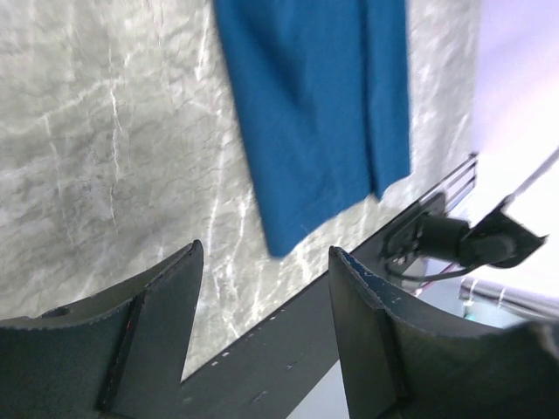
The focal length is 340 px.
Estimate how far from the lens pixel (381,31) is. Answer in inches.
Somewhere near 13.4 in.

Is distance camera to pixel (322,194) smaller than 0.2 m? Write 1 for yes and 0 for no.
0

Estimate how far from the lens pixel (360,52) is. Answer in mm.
Close to 327 mm.

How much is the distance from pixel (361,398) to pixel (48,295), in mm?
Looks like 160 mm.

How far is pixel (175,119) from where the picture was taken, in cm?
20.5 cm.

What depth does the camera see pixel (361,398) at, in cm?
Pixel (361,398) sits about 8.9 cm away.

